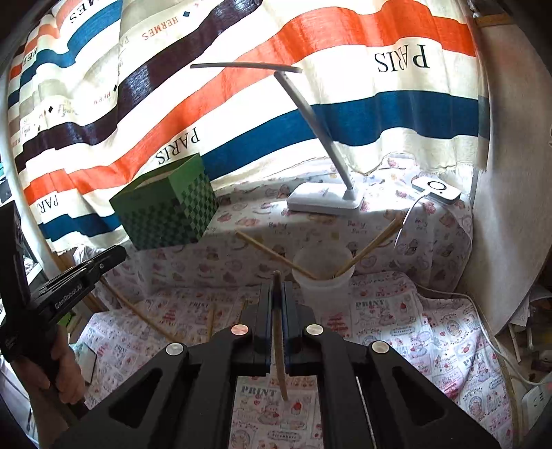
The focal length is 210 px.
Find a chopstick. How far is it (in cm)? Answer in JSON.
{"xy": [307, 273], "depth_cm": 30.7}
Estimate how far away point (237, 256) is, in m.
0.40
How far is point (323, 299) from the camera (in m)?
0.31
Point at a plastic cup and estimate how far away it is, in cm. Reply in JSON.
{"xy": [324, 259], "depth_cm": 36.2}
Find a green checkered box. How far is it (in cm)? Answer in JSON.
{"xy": [169, 204], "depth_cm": 32.0}
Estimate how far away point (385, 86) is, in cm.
24.0
